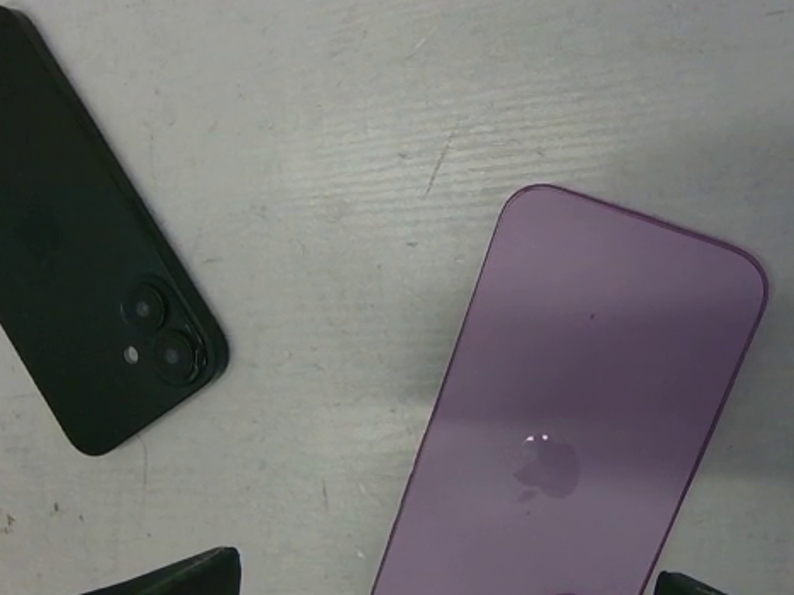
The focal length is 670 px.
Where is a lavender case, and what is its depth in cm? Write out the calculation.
Location: (614, 318)
Endpoints: (437, 404), (686, 490)
Apparent span = √((686 - 437)² + (490 - 404)²) = 263 px
Physical span ≈ 7.2 cm
Depth = focal length × physical span / apparent span = 670 × 7.2 / 263 = 18.3 cm
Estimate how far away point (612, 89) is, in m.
0.161
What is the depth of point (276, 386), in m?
0.206
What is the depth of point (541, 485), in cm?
18.6
